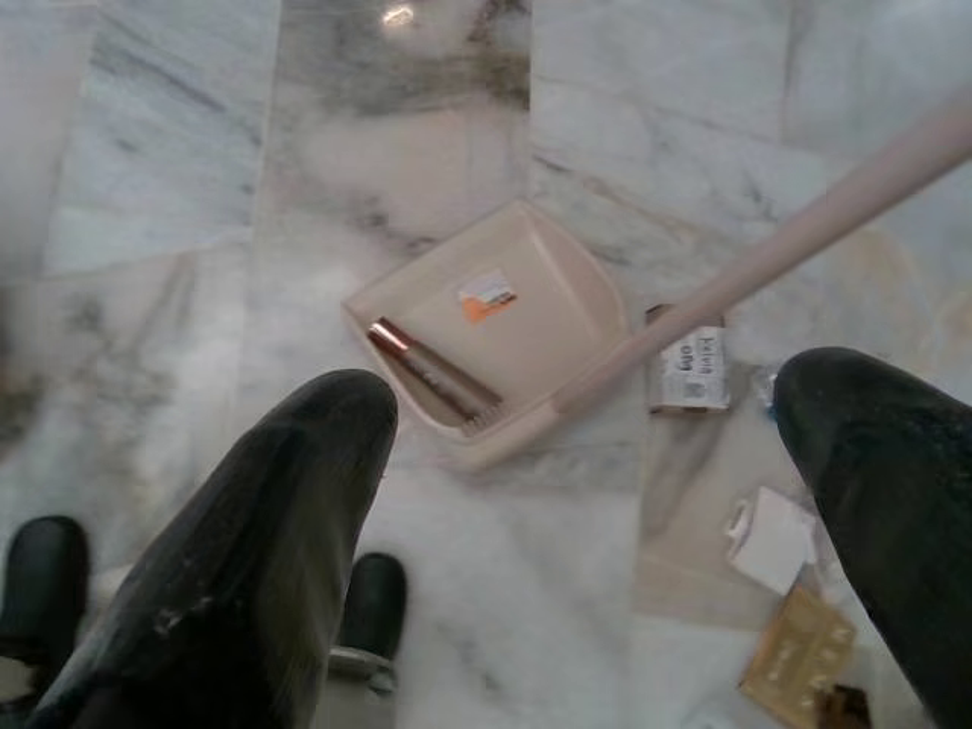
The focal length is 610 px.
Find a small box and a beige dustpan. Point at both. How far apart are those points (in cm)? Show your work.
Small box: pixel (685, 366), depth ≈ 73.5 cm
Beige dustpan: pixel (501, 327), depth ≈ 73.7 cm
Gap in the image plane ≈ 22.7 cm
Depth gap = 73.7 - 73.5 = 0.2 cm
Straight-line distance = √(gap in the image plane² + depth gap²) = √(22.7² + 0.2²) = 22.7 cm
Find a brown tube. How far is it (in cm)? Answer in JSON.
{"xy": [433, 369], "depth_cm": 68.6}
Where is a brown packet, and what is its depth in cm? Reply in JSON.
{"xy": [799, 656], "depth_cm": 73.4}
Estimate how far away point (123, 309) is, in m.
0.68
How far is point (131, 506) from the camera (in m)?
0.65
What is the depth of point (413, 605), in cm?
67.7
